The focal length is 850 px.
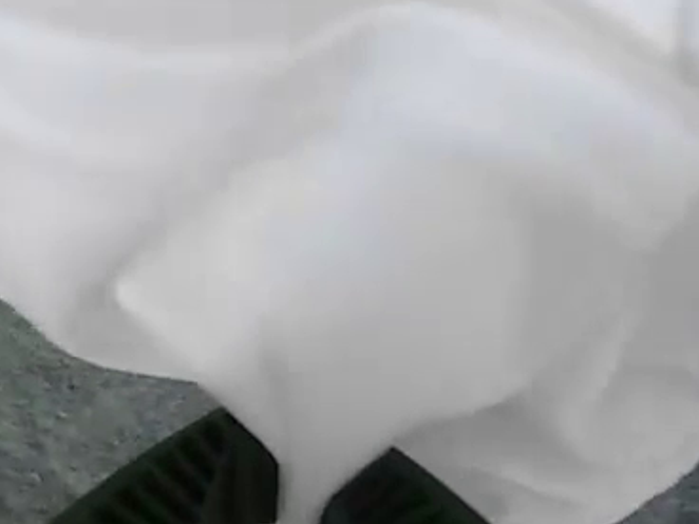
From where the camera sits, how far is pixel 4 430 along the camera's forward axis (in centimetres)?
17.5

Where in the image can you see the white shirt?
(377, 205)

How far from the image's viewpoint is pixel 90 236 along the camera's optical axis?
0.418 ft

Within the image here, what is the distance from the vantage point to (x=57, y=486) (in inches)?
7.19

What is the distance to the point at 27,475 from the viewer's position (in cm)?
18.3

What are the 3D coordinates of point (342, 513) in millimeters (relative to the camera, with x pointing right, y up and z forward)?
(-1, -31, 105)

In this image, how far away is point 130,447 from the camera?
0.168 meters

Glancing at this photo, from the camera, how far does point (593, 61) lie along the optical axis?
9.8 cm

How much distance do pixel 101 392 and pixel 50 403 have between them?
0.044ft

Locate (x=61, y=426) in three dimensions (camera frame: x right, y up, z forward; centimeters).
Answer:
(-5.7, -3.3, 16.9)

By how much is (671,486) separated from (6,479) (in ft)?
0.445

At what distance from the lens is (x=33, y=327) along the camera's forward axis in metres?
0.153

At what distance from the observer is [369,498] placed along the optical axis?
0.352 ft

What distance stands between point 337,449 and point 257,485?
0.013m
